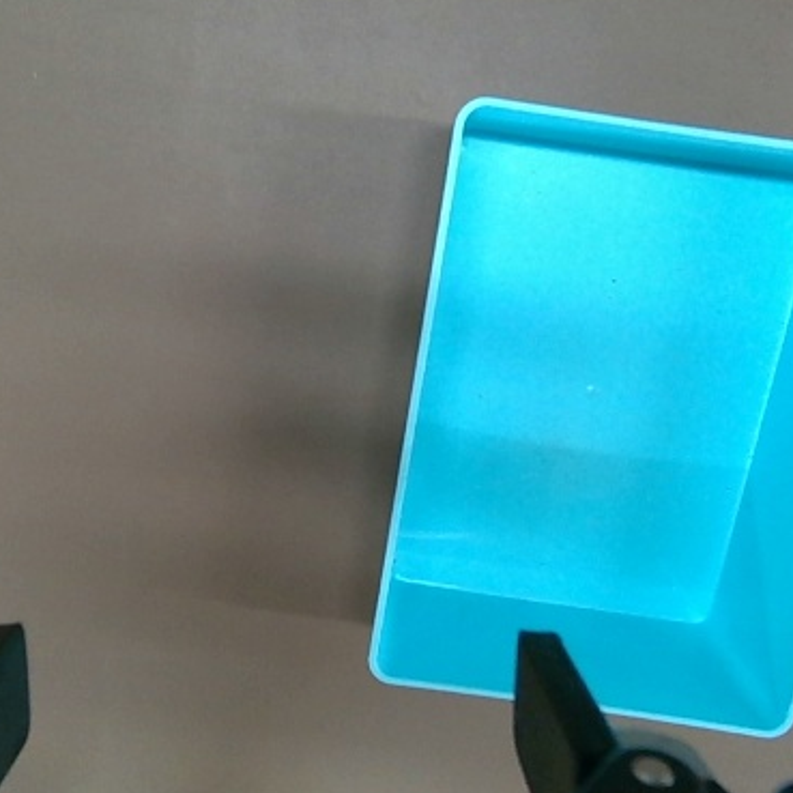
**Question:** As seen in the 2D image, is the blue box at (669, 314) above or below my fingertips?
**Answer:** above

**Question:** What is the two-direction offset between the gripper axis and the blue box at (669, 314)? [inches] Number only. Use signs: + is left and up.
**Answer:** -8.8, 1.6

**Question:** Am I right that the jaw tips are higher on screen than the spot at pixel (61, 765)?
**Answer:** yes

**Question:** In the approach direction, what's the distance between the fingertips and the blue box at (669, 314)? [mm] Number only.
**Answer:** 357

